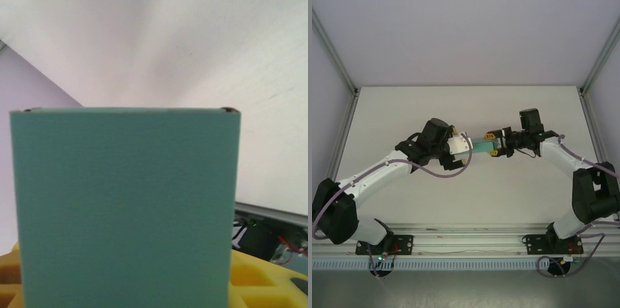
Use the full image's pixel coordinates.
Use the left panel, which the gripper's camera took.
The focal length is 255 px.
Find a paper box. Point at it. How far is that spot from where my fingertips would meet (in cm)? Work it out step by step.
Where the fingertips would meet: at (128, 251), depth ~ 9.4 cm
Paper box: at (125, 208), depth ~ 5.1 cm
Ahead = object depth - fingertip depth = 5.1 - 9.4 = -4.3 cm
Right of the fingertips ~ -0.1 cm
Down from the fingertips ~ -2.5 cm
Total distance = sqrt(ahead**2 + right**2 + down**2) = sqrt((-4.3)**2 + (-0.1)**2 + (-2.5)**2) = 5.0 cm
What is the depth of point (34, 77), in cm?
72.6
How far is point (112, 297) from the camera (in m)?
0.05
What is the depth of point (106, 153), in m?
0.05
